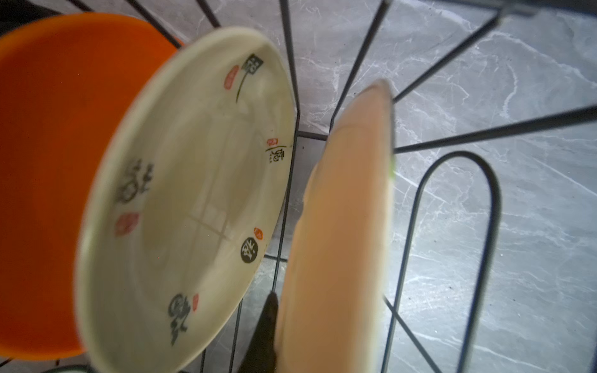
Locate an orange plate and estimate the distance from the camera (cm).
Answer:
(41,177), 7.9 cm

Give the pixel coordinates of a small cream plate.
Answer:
[342, 243]

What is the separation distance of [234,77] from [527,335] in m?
0.30

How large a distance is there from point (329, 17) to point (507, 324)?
0.30 meters

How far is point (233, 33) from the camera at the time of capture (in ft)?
0.23

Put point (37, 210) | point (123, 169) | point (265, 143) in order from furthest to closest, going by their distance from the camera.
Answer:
1. point (265, 143)
2. point (37, 210)
3. point (123, 169)

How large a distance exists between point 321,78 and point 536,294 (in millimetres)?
257

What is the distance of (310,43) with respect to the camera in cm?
18.9

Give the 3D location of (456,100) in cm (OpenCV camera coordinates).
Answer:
(13.5, -6.9, 18.8)

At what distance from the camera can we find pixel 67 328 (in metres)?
0.09

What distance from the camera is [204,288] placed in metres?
0.12

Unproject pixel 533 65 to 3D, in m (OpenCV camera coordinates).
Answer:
(0.194, -0.094, 0.185)

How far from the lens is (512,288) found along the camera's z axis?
0.20 meters

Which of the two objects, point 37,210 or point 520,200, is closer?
point 37,210

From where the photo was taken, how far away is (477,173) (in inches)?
7.54

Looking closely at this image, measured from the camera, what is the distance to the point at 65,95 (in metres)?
0.08

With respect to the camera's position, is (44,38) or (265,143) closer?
(44,38)

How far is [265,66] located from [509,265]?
9.85 inches

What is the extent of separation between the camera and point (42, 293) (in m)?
0.08
